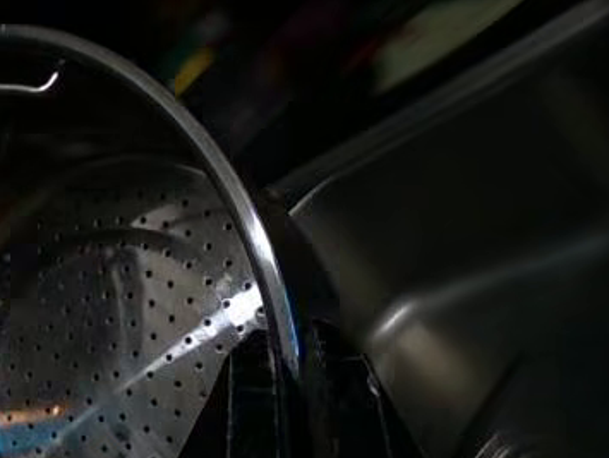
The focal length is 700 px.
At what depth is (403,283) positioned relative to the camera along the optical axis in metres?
0.691

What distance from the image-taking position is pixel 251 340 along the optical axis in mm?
99

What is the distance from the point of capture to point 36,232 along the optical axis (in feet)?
0.635

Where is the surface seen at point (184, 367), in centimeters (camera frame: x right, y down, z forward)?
(-3.0, 3.4, 17.2)

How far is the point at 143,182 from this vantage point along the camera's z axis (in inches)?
7.03

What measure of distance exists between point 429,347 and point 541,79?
25.5 cm

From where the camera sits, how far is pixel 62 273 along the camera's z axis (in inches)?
7.49

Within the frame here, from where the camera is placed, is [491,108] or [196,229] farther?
[491,108]

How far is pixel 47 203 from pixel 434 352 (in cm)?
53.4

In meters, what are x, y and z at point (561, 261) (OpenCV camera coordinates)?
(0.229, 0.029, 0.656)

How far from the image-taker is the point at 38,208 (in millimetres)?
193

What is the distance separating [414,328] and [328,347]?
0.602 metres

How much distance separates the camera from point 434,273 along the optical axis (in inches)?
27.30

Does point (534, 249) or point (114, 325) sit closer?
point (114, 325)

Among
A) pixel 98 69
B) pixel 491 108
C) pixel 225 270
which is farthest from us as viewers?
pixel 491 108

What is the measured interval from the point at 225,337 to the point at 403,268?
52.9 centimetres

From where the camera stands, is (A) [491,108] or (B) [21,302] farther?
(A) [491,108]

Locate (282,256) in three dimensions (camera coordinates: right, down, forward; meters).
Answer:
(-0.003, 0.004, 0.108)

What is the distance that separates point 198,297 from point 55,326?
0.047 metres

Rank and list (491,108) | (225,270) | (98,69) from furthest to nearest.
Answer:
(491,108), (225,270), (98,69)

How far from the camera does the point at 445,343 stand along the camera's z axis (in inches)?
26.77

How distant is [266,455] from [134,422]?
109 mm

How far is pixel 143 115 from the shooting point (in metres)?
0.158
